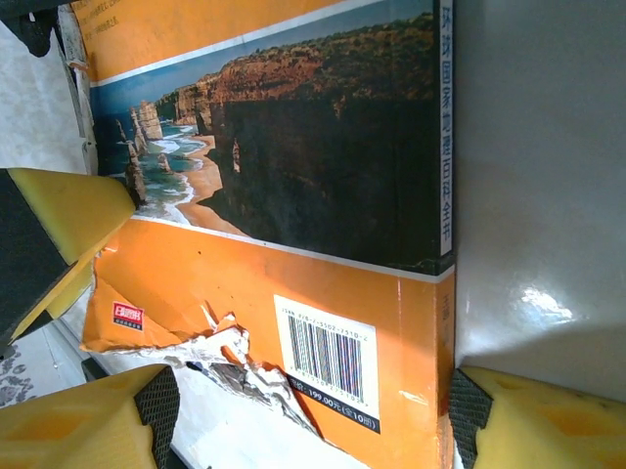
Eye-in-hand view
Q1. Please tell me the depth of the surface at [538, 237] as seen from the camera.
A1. 7.0 cm

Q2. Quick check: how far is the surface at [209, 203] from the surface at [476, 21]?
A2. 8.5 cm

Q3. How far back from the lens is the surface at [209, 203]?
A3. 12.0 cm

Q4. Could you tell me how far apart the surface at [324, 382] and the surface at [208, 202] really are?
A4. 6.5 cm

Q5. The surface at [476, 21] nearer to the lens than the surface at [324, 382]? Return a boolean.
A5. True

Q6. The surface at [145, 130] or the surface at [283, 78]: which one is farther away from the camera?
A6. The surface at [145, 130]

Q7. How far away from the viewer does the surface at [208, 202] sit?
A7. 12.0 cm

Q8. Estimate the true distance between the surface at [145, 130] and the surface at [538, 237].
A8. 12.2 cm

